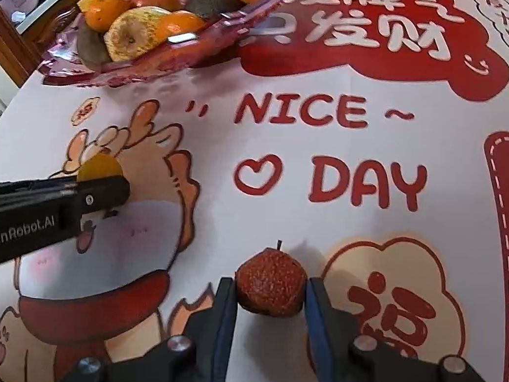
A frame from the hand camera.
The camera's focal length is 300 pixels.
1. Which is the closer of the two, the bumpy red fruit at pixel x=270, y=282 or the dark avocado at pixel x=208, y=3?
bumpy red fruit
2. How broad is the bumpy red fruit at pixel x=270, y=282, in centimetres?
2.8
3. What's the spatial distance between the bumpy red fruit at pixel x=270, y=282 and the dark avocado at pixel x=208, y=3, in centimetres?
22.9
